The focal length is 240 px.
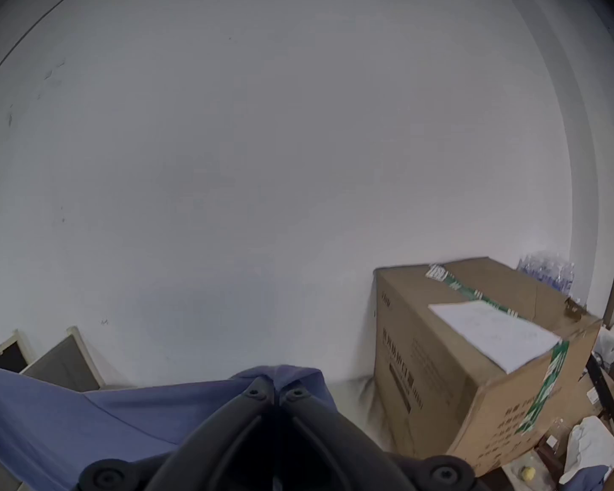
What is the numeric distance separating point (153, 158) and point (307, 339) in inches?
37.53

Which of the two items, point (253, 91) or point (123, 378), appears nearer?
point (253, 91)

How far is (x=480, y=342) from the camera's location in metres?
0.386

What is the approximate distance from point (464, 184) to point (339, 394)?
1012 millimetres

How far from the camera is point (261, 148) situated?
0.800m

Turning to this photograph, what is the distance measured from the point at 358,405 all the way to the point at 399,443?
25.8cm

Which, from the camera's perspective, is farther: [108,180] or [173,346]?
[173,346]

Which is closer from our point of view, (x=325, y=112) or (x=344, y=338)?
(x=325, y=112)

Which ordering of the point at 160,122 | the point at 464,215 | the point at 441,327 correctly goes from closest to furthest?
the point at 441,327, the point at 160,122, the point at 464,215

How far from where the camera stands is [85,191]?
754 millimetres

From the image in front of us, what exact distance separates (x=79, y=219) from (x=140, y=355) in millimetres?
732

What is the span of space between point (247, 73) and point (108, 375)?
5.456 ft

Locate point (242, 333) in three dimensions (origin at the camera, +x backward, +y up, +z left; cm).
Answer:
(-91.7, -36.1, 26.1)

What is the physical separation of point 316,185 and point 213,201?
1.213 feet

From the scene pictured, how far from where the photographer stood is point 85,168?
2.414 feet

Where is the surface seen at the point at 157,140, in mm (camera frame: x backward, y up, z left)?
(-757, 426, 551)

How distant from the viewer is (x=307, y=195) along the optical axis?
0.842m

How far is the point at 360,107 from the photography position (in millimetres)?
791

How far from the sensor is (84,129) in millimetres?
699

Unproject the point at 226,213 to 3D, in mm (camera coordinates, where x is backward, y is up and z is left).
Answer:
(-832, 118, 285)

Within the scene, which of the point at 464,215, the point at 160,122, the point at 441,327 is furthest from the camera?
the point at 464,215

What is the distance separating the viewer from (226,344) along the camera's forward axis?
0.921 metres

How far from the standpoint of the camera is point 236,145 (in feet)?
2.595
